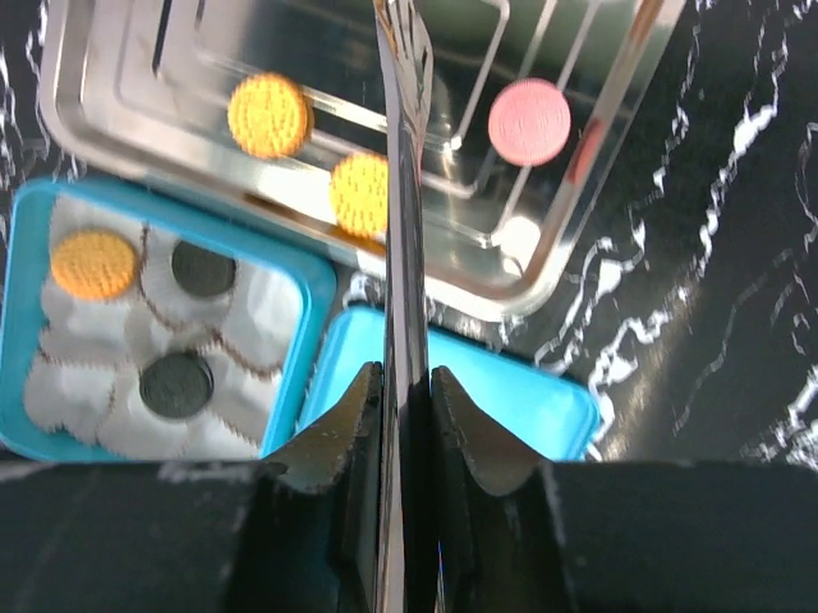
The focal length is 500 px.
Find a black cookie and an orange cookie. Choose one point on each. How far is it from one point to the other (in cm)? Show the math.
Black cookie: pixel (177, 383), depth ≈ 32.7 cm
Orange cookie: pixel (269, 111), depth ≈ 29.8 cm
Difference in the image plane ≈ 18.1 cm
Depth difference = 32.7 - 29.8 = 2.9 cm
Straight-line distance = √(difference in the image plane² + depth difference²) = √(18.1² + 2.9²) = 18.3 cm
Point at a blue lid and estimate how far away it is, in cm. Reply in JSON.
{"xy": [552, 414], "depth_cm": 33.4}
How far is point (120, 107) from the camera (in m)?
0.321
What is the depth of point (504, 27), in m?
0.282
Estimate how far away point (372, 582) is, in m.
0.089
